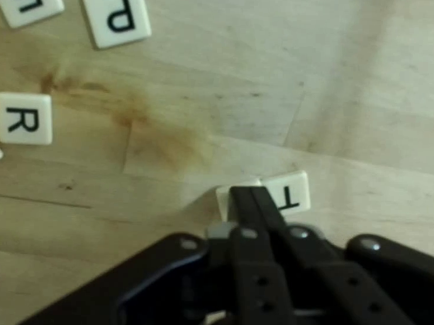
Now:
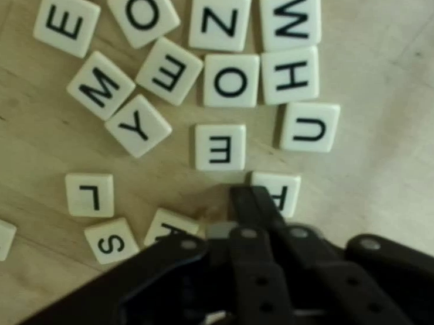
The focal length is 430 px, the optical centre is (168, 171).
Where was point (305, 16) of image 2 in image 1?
out of view
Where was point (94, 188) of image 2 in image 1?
out of view
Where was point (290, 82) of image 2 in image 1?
out of view
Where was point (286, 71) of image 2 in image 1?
out of view
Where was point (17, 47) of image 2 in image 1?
out of view
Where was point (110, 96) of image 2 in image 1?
out of view
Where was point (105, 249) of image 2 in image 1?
out of view
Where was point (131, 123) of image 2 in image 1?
out of view
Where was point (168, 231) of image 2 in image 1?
[17, 116]
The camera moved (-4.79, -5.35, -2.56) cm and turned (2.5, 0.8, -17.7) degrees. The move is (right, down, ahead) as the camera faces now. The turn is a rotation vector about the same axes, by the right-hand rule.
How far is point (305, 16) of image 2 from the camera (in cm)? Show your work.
Match in image 1: out of view, so can't triangulate
Depth ≈ 14.1 cm
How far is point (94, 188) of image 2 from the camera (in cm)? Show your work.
Match in image 1: out of view, so can't triangulate
Depth ≈ 17.2 cm
